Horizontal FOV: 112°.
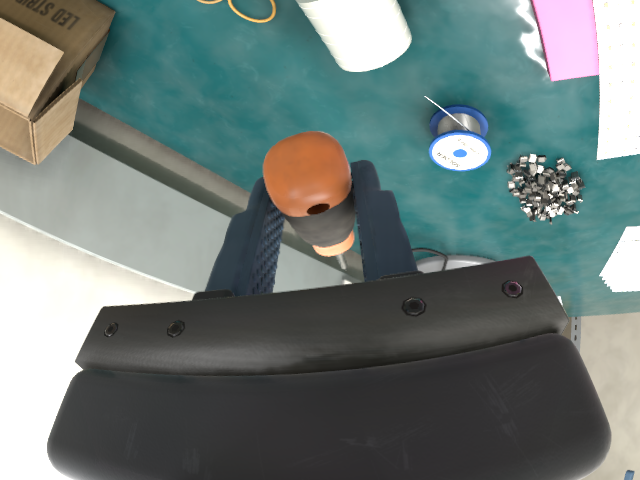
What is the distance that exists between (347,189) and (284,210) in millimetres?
24

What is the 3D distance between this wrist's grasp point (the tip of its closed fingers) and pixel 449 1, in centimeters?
15.1

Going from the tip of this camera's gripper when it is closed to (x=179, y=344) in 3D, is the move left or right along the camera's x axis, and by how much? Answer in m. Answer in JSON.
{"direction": "left", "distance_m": 0.028}

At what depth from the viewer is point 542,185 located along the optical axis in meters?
0.289

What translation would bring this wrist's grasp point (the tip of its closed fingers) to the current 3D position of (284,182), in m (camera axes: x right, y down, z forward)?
(-0.011, 0.005, -0.039)

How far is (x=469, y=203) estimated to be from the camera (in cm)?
38.3

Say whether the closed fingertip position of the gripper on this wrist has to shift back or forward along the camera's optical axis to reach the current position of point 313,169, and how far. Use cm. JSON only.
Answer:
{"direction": "back", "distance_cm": 4.1}

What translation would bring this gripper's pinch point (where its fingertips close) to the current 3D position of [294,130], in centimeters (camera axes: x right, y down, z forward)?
(-2.5, -8.8, 17.3)

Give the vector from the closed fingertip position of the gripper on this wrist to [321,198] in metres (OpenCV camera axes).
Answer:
(0.002, 0.010, -0.038)

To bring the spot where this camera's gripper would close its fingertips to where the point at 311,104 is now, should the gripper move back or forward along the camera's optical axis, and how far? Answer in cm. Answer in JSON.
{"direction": "forward", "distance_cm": 13.1}

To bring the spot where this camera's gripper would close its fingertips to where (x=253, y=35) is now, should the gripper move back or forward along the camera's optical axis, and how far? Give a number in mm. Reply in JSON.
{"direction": "forward", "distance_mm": 64}

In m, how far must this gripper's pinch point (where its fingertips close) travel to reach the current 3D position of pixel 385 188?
0.262

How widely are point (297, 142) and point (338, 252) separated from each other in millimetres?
95

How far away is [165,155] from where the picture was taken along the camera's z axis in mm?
410

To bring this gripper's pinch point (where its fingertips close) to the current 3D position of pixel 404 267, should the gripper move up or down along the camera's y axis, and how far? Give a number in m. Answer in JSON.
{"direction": "down", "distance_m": 0.032}

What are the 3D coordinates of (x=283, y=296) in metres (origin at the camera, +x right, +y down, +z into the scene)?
(-0.008, 0.012, 0.068)

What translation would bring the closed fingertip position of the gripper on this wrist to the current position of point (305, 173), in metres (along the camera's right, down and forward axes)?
(-0.003, 0.002, -0.041)

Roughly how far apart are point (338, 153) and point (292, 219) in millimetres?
32

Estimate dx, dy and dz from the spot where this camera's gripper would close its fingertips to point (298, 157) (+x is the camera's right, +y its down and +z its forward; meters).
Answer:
(-0.006, -0.004, -0.039)

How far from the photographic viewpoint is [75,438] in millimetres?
44
